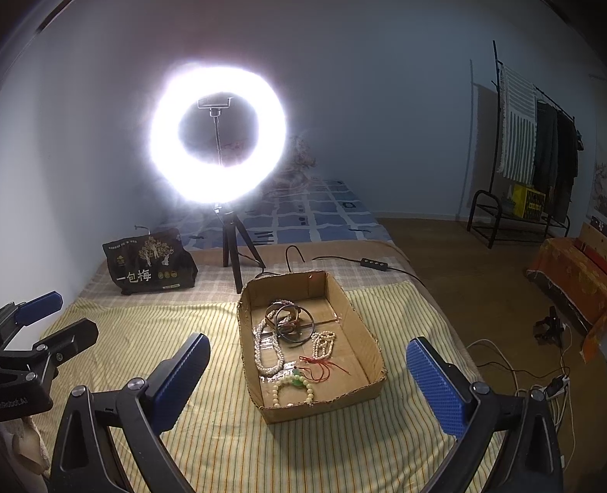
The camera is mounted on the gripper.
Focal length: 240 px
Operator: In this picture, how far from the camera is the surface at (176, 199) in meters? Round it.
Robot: 1.2
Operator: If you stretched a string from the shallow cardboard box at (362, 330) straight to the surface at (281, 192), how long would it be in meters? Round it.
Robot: 1.0
